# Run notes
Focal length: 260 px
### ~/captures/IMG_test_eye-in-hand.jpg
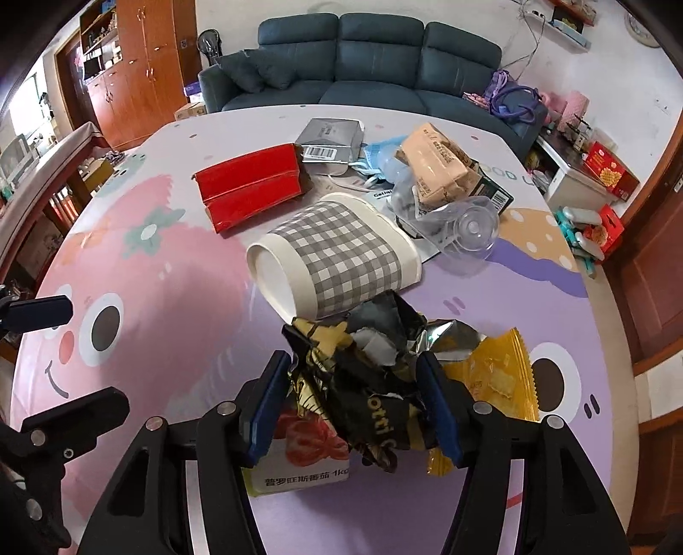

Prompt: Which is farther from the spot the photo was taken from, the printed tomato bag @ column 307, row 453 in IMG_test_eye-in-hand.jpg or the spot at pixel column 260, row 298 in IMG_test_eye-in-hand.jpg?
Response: The spot at pixel column 260, row 298 in IMG_test_eye-in-hand.jpg

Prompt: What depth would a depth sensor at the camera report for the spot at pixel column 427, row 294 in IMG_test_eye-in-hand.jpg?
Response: 17.3 centimeters

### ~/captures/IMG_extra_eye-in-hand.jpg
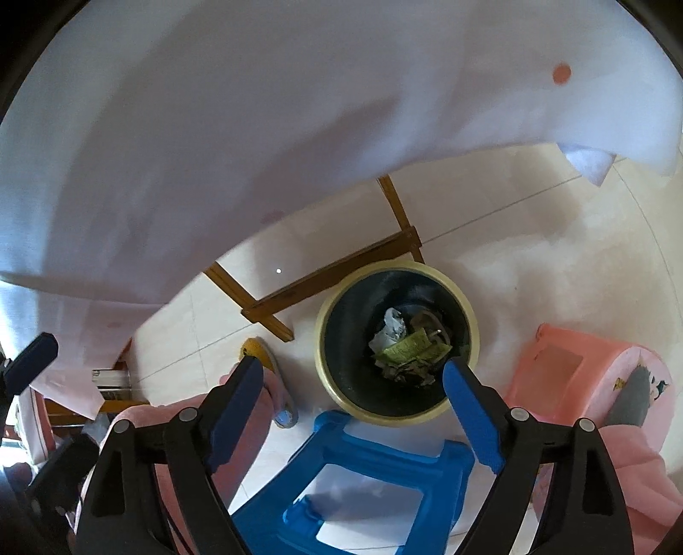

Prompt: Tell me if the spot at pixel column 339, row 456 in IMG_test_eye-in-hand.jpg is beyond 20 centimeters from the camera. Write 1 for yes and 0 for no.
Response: 0

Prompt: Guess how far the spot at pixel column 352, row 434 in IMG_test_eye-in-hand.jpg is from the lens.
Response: 8.9 centimeters

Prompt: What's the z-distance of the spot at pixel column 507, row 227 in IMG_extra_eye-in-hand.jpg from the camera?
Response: 60.4 centimeters

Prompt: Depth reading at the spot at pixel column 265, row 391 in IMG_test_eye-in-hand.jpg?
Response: 8.1 centimeters

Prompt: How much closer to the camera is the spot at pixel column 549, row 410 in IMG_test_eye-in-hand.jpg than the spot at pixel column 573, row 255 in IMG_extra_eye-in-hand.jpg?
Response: 40.1 centimeters

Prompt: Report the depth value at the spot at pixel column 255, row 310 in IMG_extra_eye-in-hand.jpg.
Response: 61.3 centimeters

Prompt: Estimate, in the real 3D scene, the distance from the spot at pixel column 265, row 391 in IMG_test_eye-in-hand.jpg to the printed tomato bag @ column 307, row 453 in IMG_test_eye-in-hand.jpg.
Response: 3.3 centimeters

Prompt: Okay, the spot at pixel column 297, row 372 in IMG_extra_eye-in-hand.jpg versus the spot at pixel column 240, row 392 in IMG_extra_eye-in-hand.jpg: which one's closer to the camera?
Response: The spot at pixel column 240, row 392 in IMG_extra_eye-in-hand.jpg

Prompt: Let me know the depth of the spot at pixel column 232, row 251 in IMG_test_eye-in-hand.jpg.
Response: 17.9 centimeters

